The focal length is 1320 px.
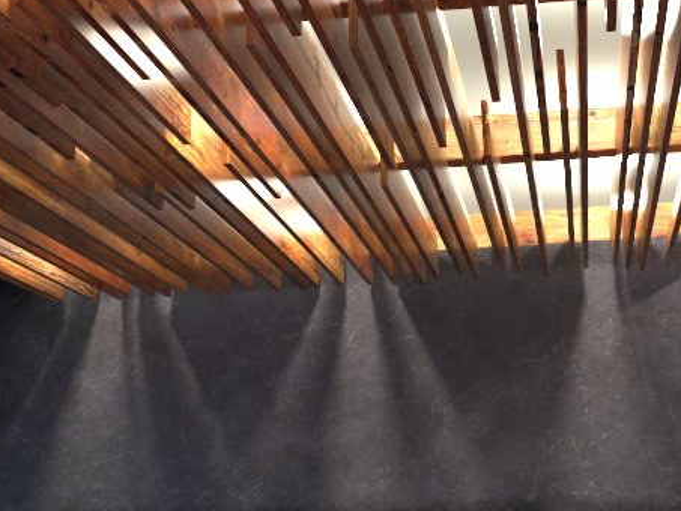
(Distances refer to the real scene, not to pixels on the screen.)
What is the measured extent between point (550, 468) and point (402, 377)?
2.81ft

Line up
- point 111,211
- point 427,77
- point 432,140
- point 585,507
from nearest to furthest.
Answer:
point 427,77, point 432,140, point 111,211, point 585,507

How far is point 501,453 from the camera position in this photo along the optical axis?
261 inches

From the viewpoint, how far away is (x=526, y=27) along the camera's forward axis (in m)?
5.12

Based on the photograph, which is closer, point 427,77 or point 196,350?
point 427,77

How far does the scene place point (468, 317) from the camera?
679 centimetres

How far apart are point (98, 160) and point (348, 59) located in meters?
1.15

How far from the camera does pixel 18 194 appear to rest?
5123mm

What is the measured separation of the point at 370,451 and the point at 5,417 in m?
1.91

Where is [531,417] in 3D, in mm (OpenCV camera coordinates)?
(947, 790, 6628)

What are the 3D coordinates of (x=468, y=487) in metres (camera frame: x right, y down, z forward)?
(0.63, 1.12, 6.62)

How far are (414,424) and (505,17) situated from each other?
145 inches

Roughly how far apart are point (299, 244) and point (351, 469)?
1419 millimetres

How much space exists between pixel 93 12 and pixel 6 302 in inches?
164

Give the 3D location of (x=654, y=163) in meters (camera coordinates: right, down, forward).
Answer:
(1.18, -0.34, 4.89)

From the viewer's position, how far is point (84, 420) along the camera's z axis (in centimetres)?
704

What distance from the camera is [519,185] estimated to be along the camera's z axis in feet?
24.5

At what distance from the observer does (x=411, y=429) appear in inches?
265

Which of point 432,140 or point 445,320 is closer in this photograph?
point 432,140

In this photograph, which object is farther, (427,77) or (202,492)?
(202,492)

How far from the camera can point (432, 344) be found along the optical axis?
6.79 m

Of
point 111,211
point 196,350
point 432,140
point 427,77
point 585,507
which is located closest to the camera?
point 427,77

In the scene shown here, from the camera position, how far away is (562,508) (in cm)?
652
